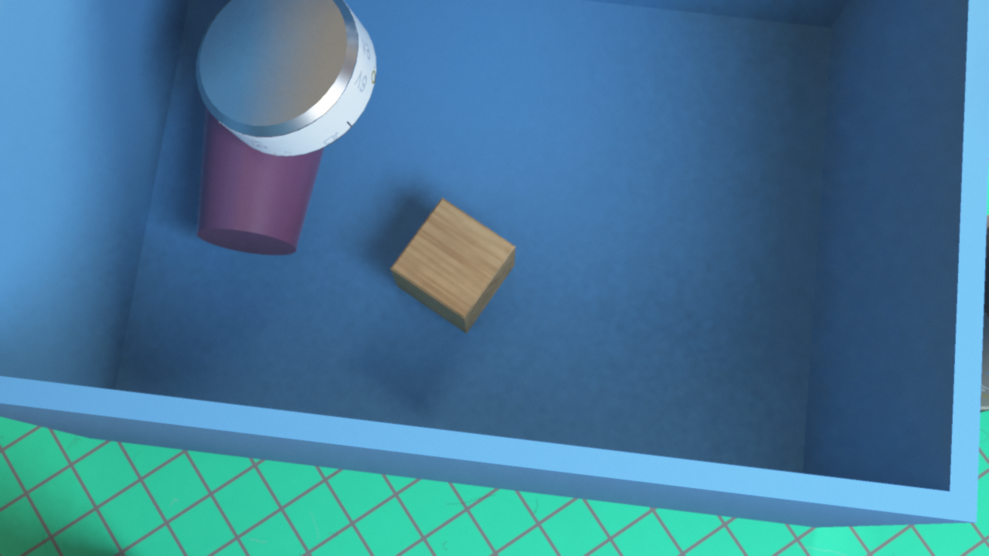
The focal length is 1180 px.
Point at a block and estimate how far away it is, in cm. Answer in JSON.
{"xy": [453, 265], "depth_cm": 62.0}
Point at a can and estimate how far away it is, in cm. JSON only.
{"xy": [286, 72], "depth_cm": 56.8}
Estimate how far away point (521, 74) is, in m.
0.694
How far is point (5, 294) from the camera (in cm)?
50.3
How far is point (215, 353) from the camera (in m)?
0.659
